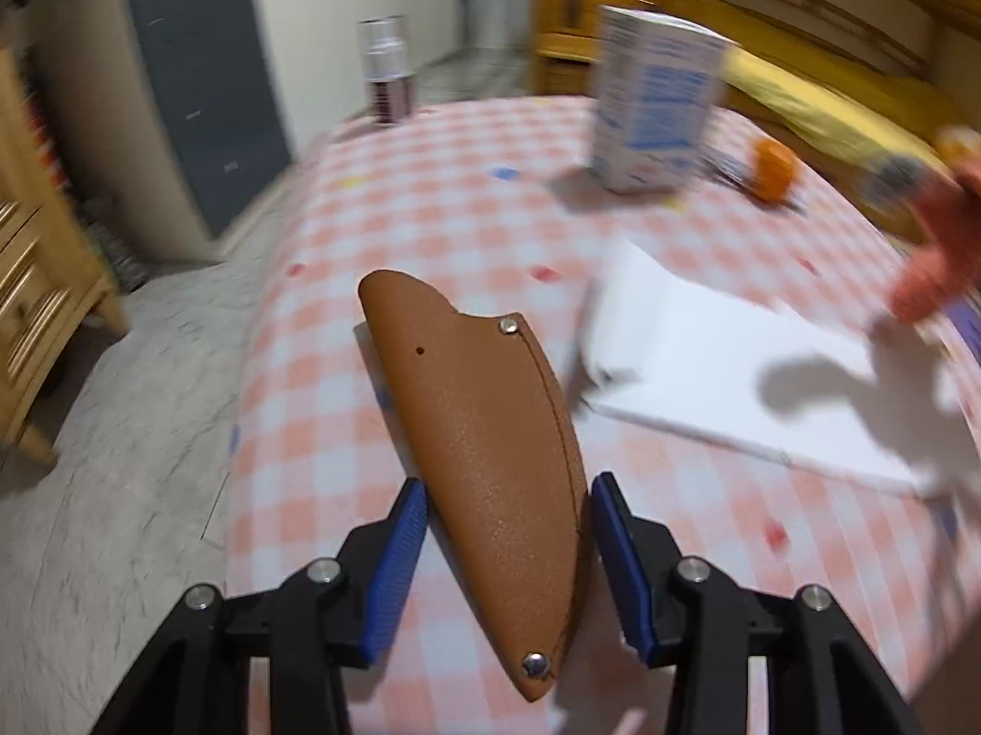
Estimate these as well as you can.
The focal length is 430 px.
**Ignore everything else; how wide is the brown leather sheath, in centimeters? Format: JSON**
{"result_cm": 4.7}

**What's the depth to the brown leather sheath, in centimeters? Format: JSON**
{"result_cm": 11.8}

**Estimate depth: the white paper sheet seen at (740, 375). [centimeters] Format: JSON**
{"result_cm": 15.5}

